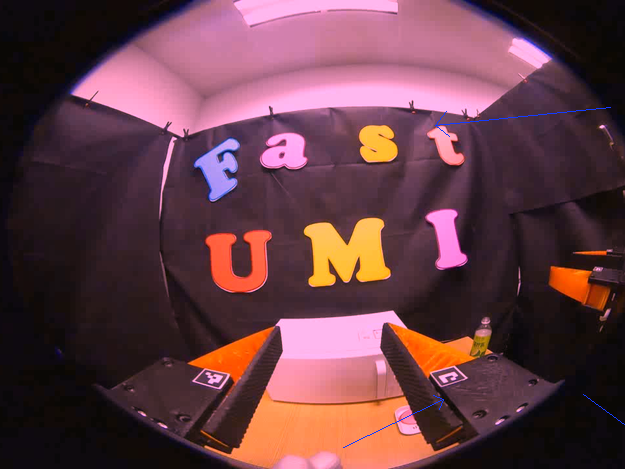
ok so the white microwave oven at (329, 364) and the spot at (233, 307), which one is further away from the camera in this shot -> The spot at (233, 307)
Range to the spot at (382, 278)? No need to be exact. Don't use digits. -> Seventy-seven centimetres
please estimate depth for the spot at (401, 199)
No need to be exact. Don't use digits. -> Eighty centimetres
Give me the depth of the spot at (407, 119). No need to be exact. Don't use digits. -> Eighty-four centimetres
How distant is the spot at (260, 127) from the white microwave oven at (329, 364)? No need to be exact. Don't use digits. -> One hundred ten centimetres
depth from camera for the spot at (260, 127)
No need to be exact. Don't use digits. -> Eighty-nine centimetres
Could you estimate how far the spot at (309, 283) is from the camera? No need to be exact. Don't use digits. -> Seventy-nine centimetres
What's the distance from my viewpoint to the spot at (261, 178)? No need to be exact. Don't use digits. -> Eighty-six centimetres
